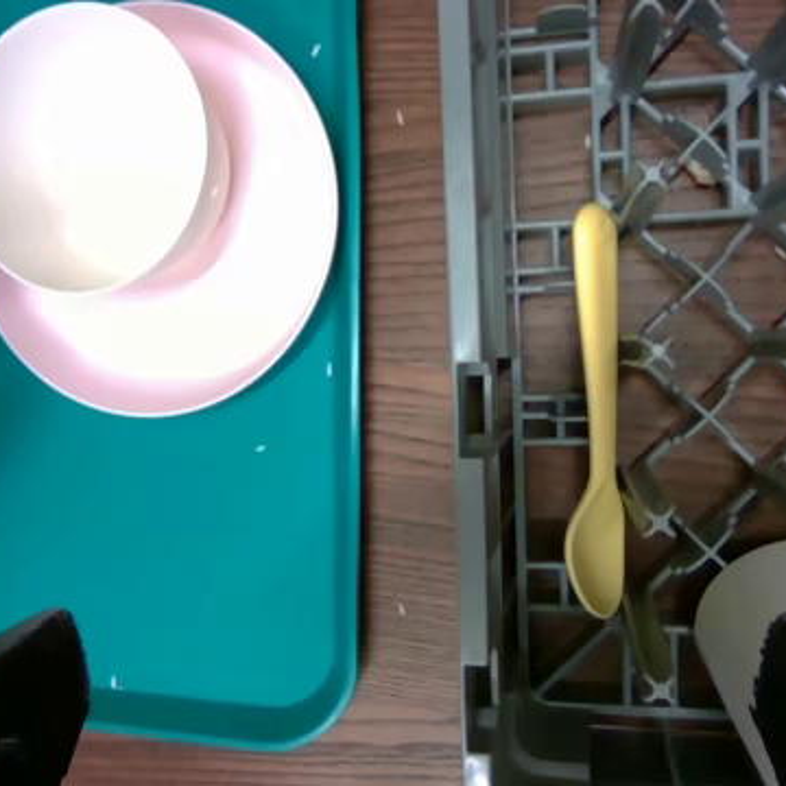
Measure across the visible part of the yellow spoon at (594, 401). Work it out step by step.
Physical size ≈ 14.7 cm
Edge pixels: (594, 204), (594, 614)
Apparent size = 614 - 204 = 410 px
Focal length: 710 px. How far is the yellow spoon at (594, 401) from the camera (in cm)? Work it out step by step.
Depth = focal length · physical size / apparent size = 710 · 14.7 / 410 = 25.5 cm
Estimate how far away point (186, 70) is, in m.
0.298
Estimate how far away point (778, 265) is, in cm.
28.2
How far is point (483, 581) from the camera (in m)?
0.217
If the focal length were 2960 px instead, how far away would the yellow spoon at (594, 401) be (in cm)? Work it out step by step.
Depth = focal length · physical size / apparent size = 2960 · 14.7 / 410 = 106.1 cm
